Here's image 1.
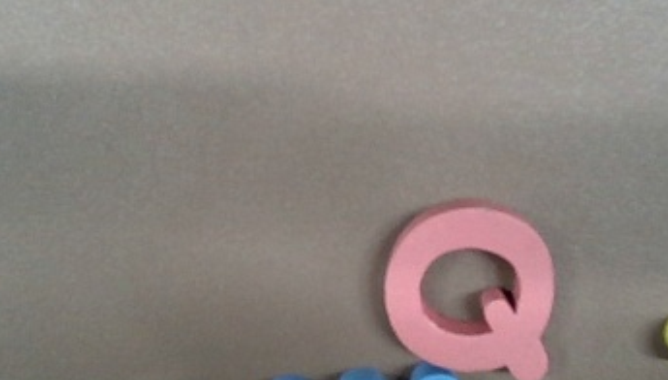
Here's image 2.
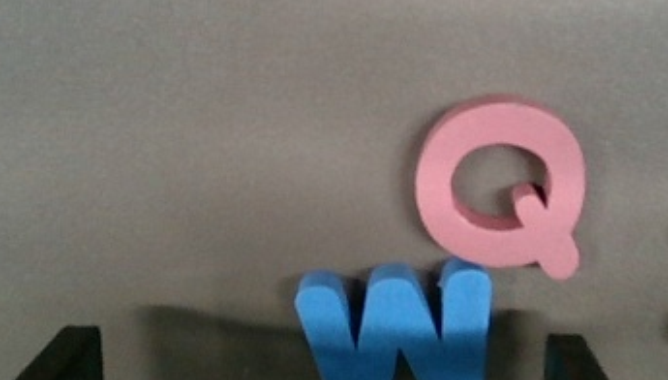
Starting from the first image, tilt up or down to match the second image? Down
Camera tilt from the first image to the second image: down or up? Down
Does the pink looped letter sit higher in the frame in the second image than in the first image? Yes
